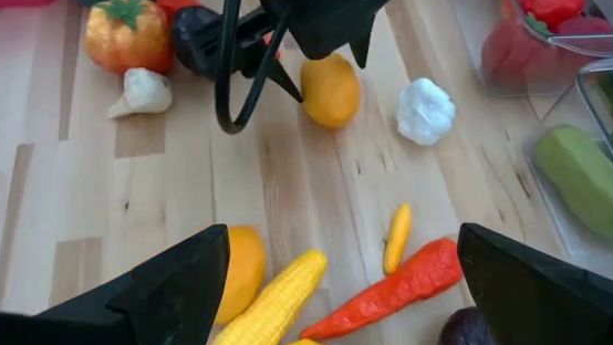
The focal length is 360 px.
Query: If I'm looking through this camera, how far away is the corn cob at <268, 304>? Round it.
Result: 10 inches
Query: Need depth of the red chili at <396, 289> from the camera. Round it.
Result: 11 inches
Query: Determine whether the spot at <388, 68> is positioned farther from the camera than the spot at <526, 27>. Yes or no?
Result: yes
